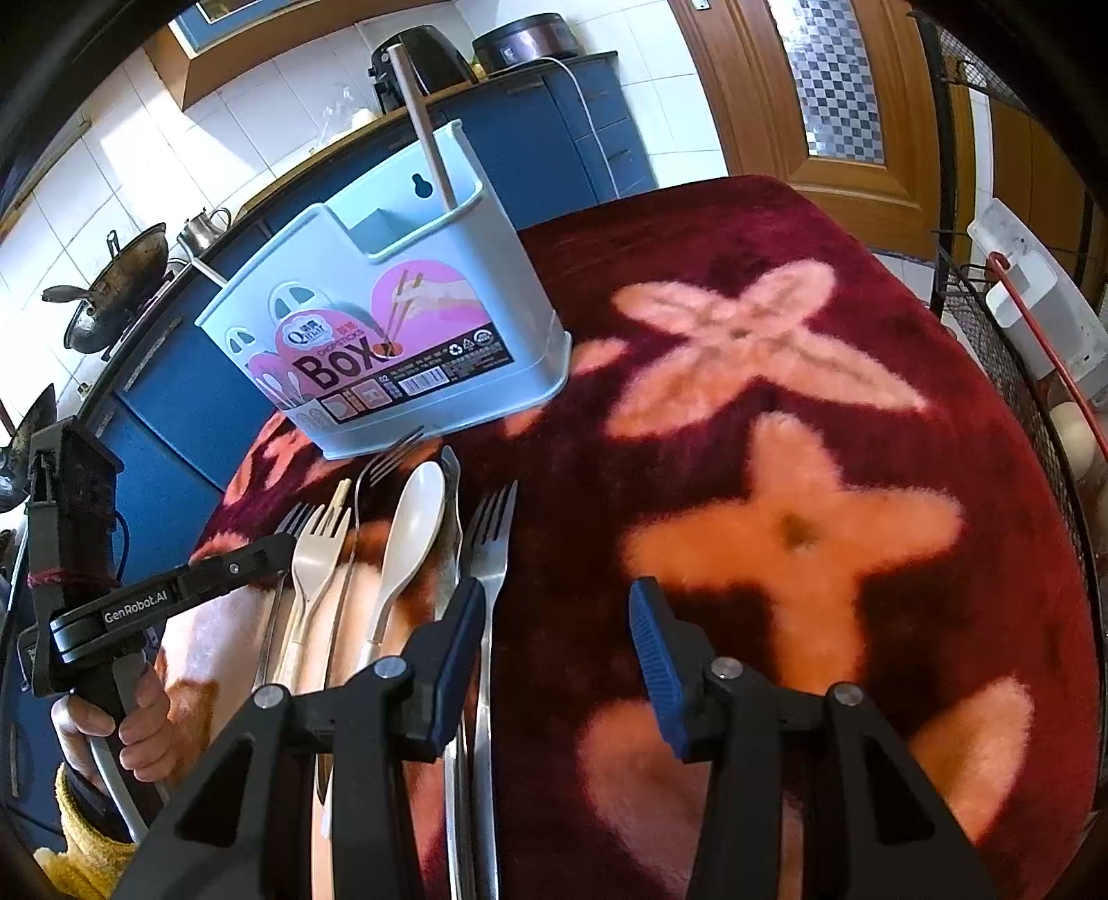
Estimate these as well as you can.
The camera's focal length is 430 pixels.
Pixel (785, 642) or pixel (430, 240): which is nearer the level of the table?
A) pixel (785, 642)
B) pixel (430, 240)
A) pixel (785, 642)

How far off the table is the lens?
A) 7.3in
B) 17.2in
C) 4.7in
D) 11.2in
C) 4.7in

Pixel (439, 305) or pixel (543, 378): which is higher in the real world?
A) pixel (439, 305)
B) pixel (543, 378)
A) pixel (439, 305)

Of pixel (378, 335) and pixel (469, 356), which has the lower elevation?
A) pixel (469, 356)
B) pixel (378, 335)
A) pixel (469, 356)

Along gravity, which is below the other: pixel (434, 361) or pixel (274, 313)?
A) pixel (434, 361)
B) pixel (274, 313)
A) pixel (434, 361)

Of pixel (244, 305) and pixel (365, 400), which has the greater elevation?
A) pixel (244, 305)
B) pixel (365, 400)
A) pixel (244, 305)

